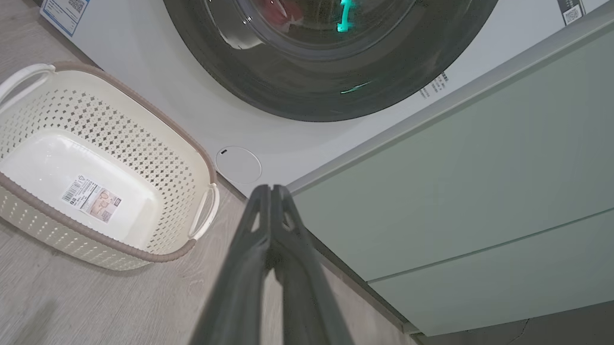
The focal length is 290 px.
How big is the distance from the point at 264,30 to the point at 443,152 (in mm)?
410

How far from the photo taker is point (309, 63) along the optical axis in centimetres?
49.1

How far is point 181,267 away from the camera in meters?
0.555

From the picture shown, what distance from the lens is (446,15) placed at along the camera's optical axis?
16.16 inches

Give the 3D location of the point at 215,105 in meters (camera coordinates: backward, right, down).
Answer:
(-0.584, -0.188, -0.138)

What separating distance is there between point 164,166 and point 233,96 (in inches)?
7.49

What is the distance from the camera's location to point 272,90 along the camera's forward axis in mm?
506

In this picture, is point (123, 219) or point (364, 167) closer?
point (123, 219)

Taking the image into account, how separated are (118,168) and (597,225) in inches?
40.16

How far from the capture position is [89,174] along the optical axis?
0.476 meters

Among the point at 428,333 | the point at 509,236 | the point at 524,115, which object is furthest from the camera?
the point at 428,333

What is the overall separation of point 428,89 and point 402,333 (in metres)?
1.015

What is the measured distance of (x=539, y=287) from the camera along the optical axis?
2.820 ft

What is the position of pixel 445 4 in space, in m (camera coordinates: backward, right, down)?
(-0.404, 0.189, -0.231)

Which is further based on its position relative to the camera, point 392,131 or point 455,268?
point 455,268

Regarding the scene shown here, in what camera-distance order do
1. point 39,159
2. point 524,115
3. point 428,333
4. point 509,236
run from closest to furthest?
point 39,159 < point 524,115 < point 509,236 < point 428,333

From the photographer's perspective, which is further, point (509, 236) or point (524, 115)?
point (509, 236)

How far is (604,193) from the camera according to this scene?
62.6 centimetres

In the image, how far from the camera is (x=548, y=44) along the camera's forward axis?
44.7cm

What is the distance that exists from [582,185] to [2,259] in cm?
99.5

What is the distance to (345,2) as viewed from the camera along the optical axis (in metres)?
0.459

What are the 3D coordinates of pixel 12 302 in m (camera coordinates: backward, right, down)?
(-0.338, -0.379, 0.171)

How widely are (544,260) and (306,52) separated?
78.9 centimetres
